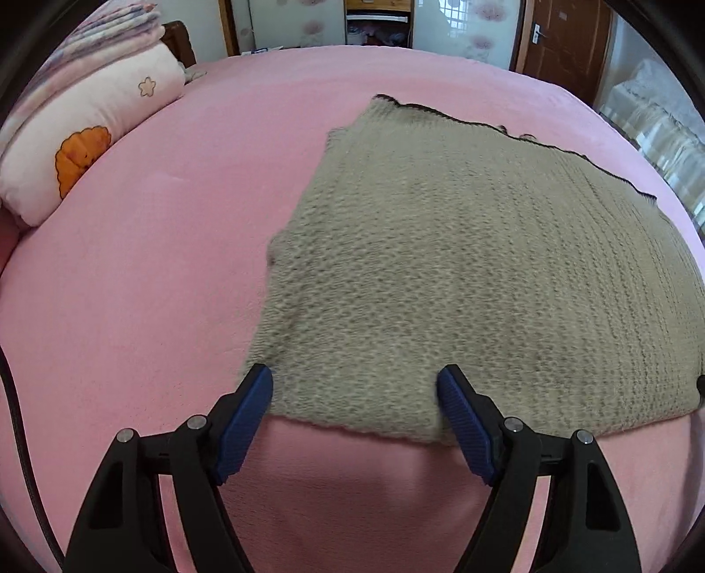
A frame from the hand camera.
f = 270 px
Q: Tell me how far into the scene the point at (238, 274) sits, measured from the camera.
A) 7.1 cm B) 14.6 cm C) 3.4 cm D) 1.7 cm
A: B) 14.6 cm
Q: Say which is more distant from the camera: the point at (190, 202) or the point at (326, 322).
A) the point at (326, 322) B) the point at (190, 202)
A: B) the point at (190, 202)
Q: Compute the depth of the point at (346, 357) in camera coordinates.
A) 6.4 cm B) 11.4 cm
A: B) 11.4 cm
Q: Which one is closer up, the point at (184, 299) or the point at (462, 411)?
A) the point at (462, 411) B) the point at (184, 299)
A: A) the point at (462, 411)
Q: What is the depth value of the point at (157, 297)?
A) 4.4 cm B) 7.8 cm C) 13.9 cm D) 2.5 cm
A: C) 13.9 cm
